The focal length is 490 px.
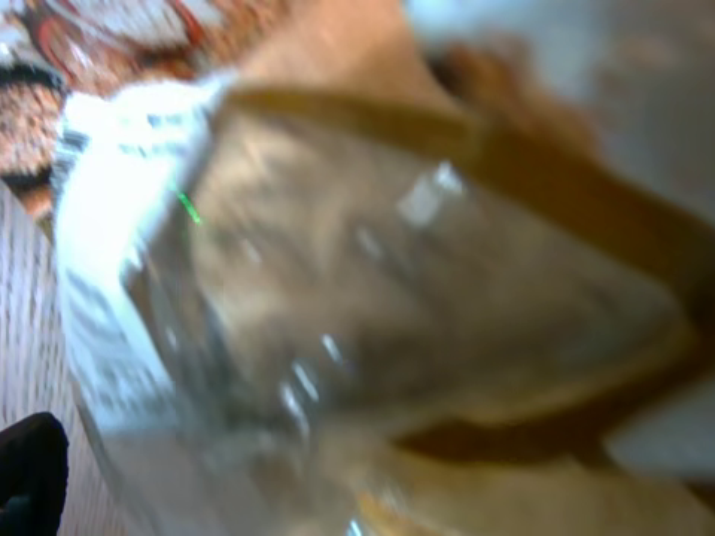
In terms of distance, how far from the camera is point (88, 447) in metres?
0.119

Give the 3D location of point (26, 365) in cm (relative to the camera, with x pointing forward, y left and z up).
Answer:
(10.9, 7.4, -2.2)

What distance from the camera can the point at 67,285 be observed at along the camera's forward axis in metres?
0.100

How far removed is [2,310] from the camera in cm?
10.3

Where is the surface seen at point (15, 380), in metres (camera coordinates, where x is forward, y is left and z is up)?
(0.110, 0.078, -0.026)

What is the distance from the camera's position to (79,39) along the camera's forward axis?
0.083 m

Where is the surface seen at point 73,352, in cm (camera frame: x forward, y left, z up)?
(10.7, 6.3, -1.9)

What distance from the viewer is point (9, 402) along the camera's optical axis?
0.370ft

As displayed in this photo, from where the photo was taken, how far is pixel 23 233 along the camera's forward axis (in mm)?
96

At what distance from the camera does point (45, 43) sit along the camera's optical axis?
8.3cm

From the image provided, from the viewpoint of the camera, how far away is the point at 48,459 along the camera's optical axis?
0.088 m

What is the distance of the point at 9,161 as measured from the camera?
89 millimetres
